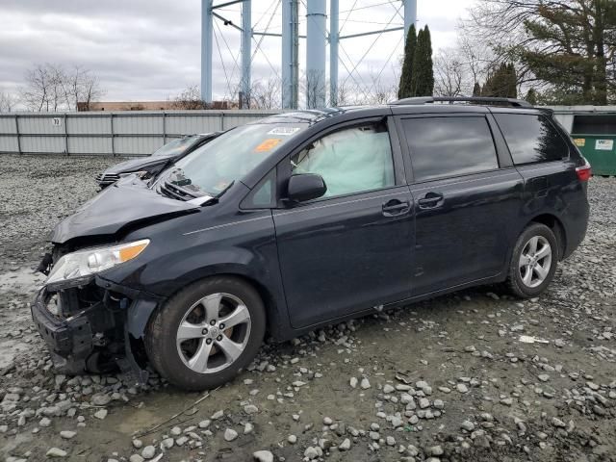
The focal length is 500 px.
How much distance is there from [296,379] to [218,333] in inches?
24.8

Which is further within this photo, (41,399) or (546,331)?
(546,331)

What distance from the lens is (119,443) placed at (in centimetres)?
263

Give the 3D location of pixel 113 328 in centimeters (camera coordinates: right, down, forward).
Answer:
(-116, 58, 295)

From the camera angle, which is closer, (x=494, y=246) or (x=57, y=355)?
(x=57, y=355)

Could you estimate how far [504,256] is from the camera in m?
4.30

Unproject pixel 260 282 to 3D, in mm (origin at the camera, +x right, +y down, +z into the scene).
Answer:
(-299, 323, 3111)

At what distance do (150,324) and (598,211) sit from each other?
30.7 ft

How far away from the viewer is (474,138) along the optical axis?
4.21 m

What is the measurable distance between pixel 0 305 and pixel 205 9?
34.0 metres

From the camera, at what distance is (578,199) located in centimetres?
477

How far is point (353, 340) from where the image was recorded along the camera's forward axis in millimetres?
3795

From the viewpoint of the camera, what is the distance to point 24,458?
8.23ft

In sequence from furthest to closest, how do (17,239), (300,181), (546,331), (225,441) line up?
1. (17,239)
2. (546,331)
3. (300,181)
4. (225,441)

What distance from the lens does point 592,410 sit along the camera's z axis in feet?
9.53

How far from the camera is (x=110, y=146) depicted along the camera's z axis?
23766 mm

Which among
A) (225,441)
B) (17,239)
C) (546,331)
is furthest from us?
(17,239)

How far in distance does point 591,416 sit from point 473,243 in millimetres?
1553

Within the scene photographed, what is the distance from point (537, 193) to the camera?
4.40 meters

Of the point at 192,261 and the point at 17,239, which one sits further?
the point at 17,239

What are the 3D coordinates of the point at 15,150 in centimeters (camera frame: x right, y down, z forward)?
(-1482, -408, 2517)

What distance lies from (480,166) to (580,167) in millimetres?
1316

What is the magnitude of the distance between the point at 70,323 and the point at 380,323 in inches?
92.3
